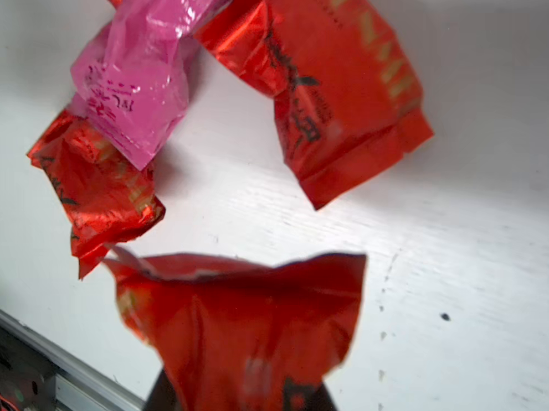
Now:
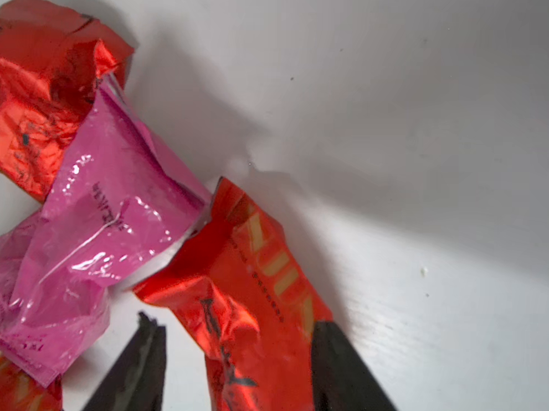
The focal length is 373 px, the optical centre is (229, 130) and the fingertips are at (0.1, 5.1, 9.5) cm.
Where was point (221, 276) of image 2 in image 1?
out of view
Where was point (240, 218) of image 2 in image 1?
out of view
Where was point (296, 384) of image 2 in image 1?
[359, 91]
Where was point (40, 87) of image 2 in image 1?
out of view
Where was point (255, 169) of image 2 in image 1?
out of view
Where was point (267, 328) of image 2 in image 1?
[324, 34]
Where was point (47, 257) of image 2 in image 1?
[129, 20]
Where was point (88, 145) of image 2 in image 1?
out of view
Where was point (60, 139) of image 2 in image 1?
out of view
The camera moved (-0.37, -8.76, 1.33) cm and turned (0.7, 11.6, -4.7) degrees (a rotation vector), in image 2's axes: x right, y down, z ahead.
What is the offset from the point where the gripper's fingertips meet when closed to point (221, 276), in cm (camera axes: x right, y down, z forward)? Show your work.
Match in image 1: out of view, so can't triangulate
Estimated depth ≈ 12.3 cm
Right of the camera ≈ -0.3 cm
Down from the camera ≈ 4.5 cm
From the fingertips = (right, down, depth) - fingertips = (-0.3, 4.5, 12.3) - (0.1, 5.1, 9.5) = (-0.4, -0.6, 2.8) cm
If I closed now, would that point be between the fingertips? no
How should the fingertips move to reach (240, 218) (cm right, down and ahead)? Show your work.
Match in image 1: out of view, so can't triangulate
Estimated depth ≈ 13.1 cm
Right of the camera ≈ 0.4 cm
Down from the camera ≈ 2.9 cm
From the fingertips = (right, down, depth) - fingertips = (0.4, 2.9, 13.1) - (0.1, 5.1, 9.5) = (0.3, -2.2, 3.6) cm
If I closed now, would that point be between the fingertips? no
